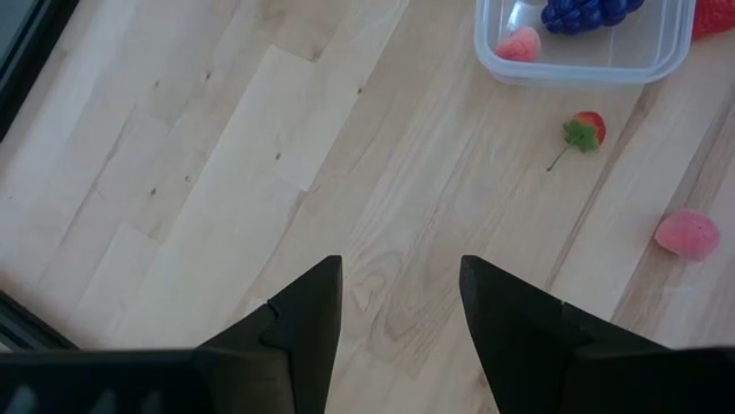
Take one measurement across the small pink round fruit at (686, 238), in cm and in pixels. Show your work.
Real span ≈ 3.0 cm
Endpoints: (677, 255), (700, 213)
Span in the image = √((700 - 677)² + (255 - 213)²) = 48 px
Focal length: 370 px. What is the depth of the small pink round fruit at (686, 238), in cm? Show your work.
Distance from the camera = focal length · real span / span in the image = 370 · 3.0 / 48 = 23.1 cm
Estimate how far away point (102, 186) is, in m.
0.330
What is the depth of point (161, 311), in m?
0.307
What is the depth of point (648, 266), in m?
0.250
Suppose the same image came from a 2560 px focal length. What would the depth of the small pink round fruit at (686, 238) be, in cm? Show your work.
Distance from the camera = focal length · real span / span in the image = 2560 · 3.0 / 48 = 160.0 cm
